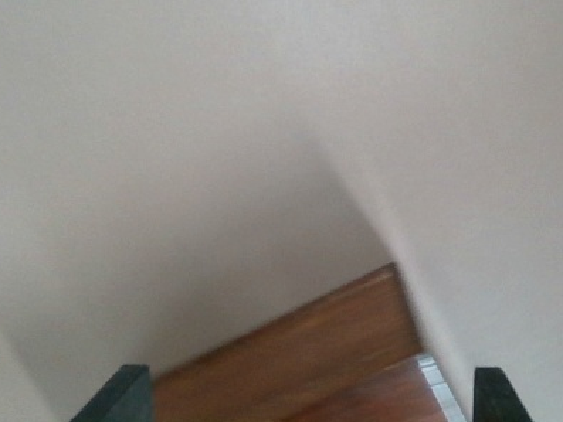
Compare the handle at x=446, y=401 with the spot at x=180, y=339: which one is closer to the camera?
the handle at x=446, y=401
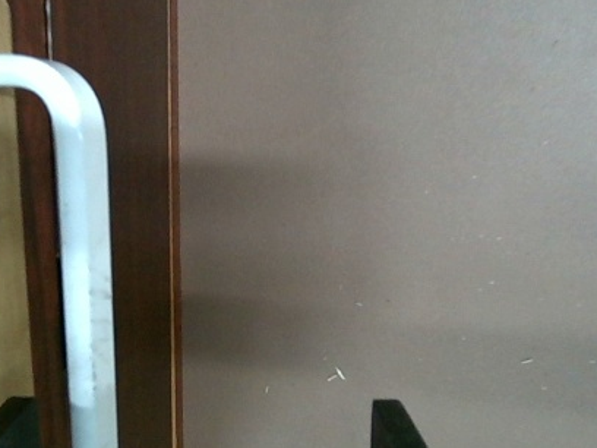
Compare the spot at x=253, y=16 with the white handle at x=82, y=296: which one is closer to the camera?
the white handle at x=82, y=296
